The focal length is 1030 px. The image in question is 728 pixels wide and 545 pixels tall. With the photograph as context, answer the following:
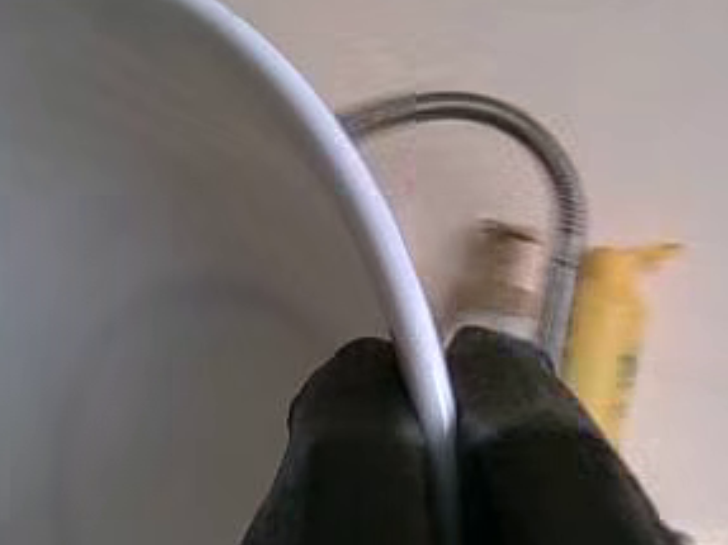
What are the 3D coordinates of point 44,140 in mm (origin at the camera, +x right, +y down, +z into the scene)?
(-45, -18, 142)

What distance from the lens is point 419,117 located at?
1.709ft

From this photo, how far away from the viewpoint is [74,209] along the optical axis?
0.15 meters

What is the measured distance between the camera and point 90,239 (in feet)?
0.49

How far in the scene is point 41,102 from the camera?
0.14m

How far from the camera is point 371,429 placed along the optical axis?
73mm

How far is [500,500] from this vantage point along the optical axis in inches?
2.68

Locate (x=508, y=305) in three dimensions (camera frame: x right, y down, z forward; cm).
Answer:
(8.9, 2.1, 63.9)

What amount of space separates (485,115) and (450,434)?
47.2 centimetres

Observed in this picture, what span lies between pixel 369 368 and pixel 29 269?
0.290ft

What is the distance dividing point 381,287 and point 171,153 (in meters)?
0.06

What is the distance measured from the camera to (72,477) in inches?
6.30

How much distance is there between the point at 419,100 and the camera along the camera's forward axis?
1.702ft

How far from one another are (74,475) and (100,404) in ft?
0.04
